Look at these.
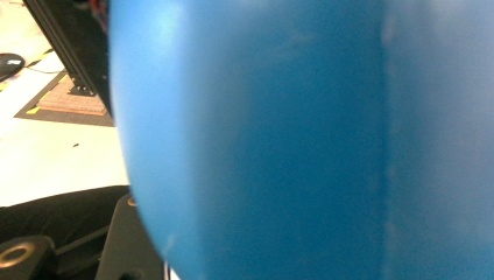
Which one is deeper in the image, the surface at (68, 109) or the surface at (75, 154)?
surface at (68, 109)
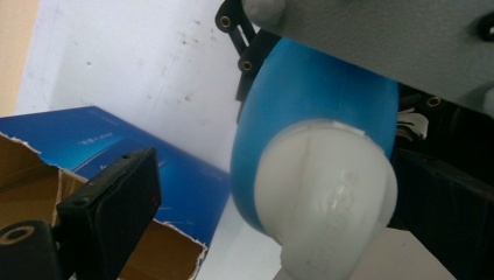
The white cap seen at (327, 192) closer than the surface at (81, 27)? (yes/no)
Yes
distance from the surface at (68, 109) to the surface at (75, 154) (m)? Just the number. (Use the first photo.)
0.37
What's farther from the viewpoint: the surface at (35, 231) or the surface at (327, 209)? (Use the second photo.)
surface at (35, 231)
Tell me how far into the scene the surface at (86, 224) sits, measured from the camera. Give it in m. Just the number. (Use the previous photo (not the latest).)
0.32
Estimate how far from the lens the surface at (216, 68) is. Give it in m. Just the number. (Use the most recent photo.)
0.35
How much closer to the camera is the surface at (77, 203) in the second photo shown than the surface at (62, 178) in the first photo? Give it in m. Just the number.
1.05
